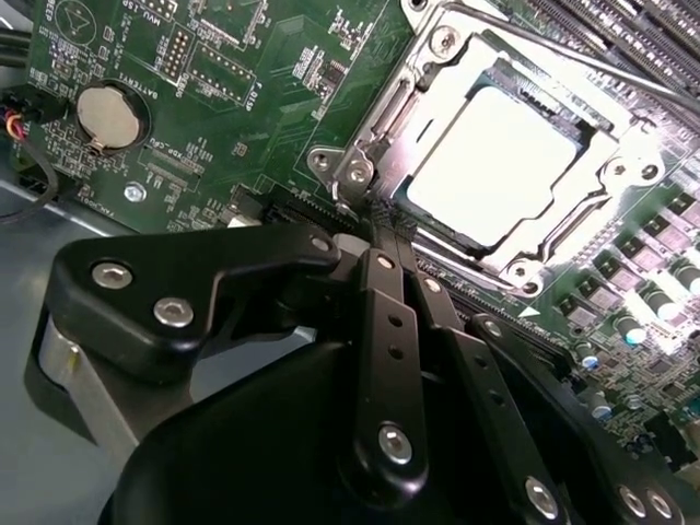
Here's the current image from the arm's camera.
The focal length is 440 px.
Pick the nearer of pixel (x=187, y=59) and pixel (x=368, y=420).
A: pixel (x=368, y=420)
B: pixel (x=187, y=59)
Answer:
A
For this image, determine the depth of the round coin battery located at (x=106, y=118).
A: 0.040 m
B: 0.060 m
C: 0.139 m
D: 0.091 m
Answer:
C
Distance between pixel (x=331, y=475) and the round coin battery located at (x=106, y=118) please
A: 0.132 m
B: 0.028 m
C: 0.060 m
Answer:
A
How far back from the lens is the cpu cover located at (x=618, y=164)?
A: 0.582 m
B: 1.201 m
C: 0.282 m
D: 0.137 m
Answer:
D
